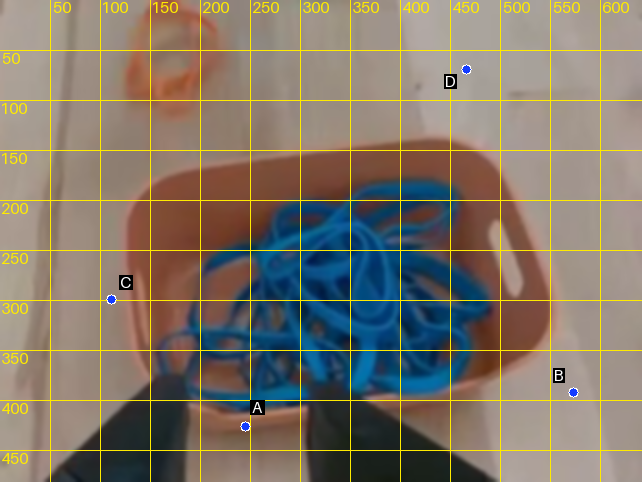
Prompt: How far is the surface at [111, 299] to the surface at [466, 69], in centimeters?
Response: ~23.0 centimeters

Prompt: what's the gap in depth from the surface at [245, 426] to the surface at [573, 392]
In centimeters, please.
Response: 5.0 centimeters, approximately.

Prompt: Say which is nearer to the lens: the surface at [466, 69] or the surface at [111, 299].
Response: Going with the surface at [111, 299].

